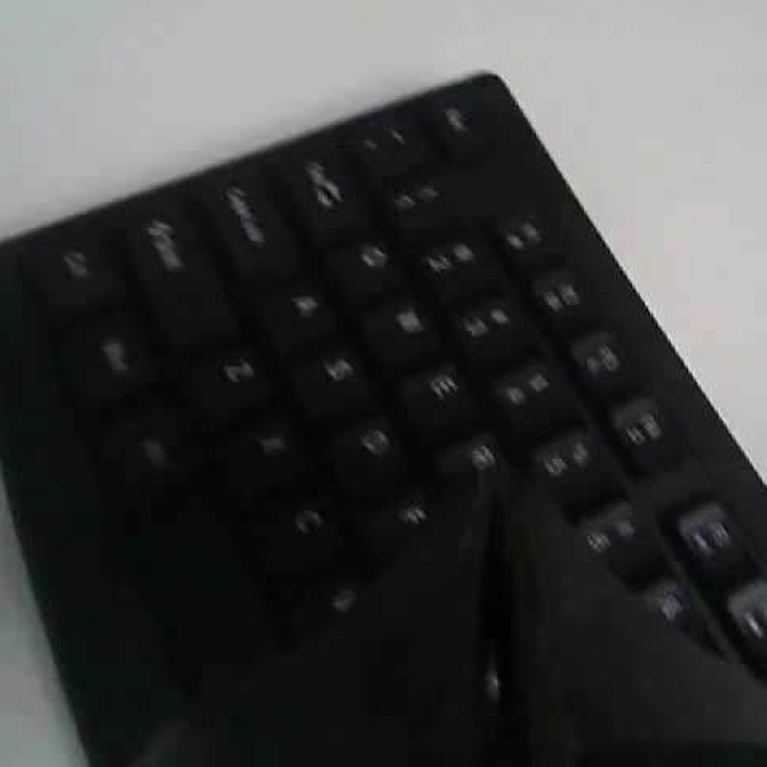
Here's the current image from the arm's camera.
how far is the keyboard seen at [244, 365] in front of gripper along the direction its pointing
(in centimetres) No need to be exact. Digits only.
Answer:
6
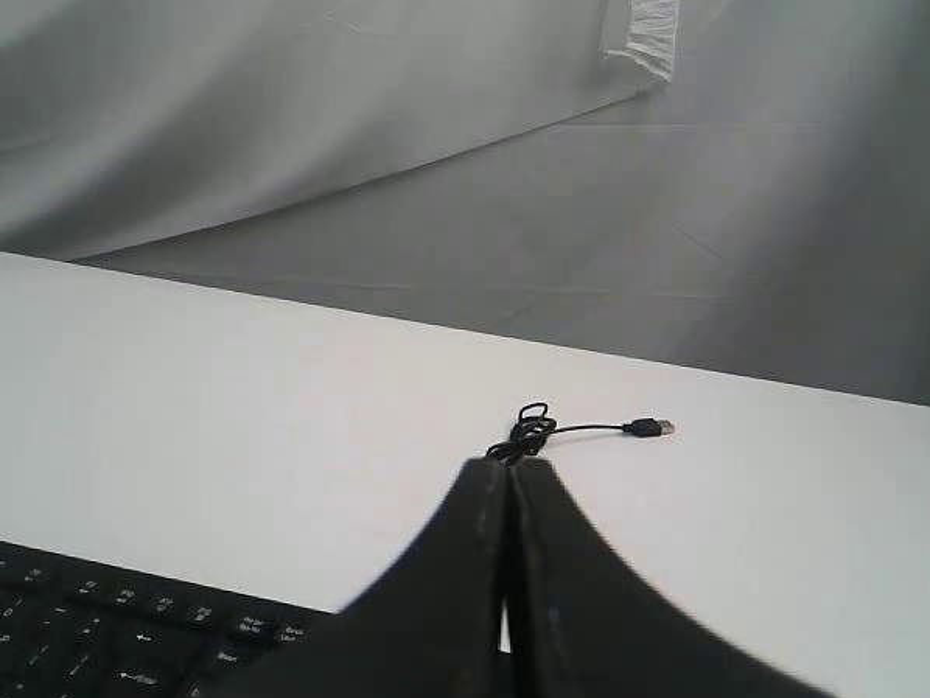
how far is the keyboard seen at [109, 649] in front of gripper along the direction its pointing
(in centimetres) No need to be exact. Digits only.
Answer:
16
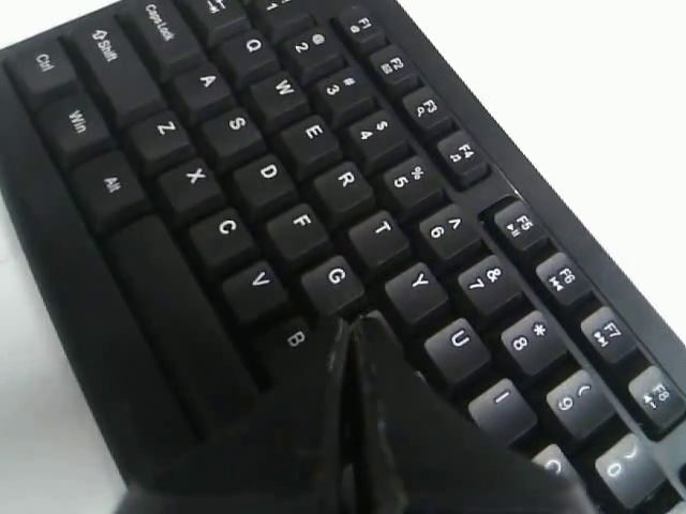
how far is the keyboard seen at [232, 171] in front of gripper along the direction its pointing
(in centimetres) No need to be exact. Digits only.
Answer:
5
